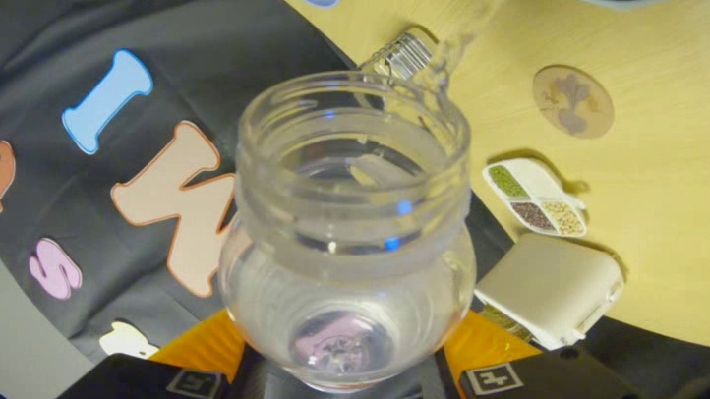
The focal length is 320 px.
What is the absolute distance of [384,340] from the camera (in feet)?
0.29

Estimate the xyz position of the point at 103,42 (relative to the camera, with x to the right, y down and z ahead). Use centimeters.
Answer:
(-66.6, -45.1, 55.4)

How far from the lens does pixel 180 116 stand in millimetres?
612

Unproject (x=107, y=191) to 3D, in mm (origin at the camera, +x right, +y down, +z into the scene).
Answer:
(-598, -5, 617)

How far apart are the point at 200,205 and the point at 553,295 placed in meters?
0.67

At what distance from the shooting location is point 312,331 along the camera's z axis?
3.52 inches

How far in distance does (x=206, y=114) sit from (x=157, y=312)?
570mm

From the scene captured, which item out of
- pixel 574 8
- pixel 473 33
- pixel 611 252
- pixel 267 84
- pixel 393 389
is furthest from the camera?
pixel 393 389

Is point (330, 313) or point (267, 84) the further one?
point (267, 84)

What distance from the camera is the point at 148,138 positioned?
612mm

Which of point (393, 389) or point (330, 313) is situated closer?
point (330, 313)

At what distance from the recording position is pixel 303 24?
0.60 m

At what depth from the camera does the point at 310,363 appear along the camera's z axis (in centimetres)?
9.0

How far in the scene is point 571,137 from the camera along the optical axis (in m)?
0.27

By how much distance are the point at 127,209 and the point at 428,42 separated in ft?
2.40

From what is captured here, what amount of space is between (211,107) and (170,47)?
0.22m

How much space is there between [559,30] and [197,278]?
789mm

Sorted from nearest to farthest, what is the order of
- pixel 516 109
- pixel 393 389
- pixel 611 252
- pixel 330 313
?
pixel 330 313 → pixel 516 109 → pixel 611 252 → pixel 393 389

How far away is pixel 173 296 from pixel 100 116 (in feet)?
1.77

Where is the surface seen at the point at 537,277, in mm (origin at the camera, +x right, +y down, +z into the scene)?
(255, 132, 391)

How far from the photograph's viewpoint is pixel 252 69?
0.61m

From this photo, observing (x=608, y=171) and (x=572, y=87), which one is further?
(x=608, y=171)

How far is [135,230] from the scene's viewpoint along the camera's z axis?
0.63 m
